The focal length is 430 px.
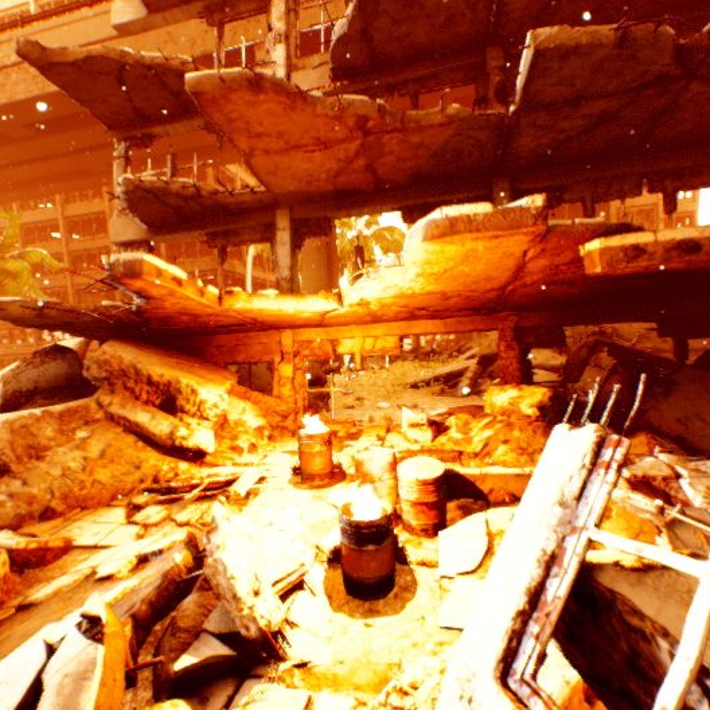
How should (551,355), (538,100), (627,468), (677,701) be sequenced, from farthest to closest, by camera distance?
(551,355), (538,100), (627,468), (677,701)

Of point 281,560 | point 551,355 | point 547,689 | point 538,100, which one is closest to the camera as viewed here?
point 547,689

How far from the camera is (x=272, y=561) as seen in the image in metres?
3.76

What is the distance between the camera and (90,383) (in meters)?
9.78

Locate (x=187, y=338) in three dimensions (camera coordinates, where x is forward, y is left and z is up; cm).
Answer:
(1083, 431, 40)

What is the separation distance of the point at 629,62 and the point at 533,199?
370 centimetres

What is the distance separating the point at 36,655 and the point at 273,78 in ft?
25.0

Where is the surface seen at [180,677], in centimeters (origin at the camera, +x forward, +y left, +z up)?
(284, 123, -227)

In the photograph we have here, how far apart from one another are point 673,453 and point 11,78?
3041 cm

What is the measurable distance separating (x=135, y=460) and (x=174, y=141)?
26473 mm

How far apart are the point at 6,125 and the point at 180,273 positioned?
26.5 m

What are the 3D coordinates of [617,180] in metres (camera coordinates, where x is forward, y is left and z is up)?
(9.46, -5.42, 3.57)

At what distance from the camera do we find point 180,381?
26.4 feet

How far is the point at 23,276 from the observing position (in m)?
24.9

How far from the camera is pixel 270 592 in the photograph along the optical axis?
3416mm

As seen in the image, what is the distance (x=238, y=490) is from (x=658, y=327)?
8.69 meters

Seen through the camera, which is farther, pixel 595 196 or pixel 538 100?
pixel 595 196

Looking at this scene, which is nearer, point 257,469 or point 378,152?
point 257,469

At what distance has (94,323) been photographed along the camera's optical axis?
895 centimetres

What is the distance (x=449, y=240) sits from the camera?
5.05 meters

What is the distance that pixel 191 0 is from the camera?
38.7ft

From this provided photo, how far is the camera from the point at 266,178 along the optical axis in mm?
9304

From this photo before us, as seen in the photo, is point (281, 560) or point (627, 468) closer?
point (281, 560)
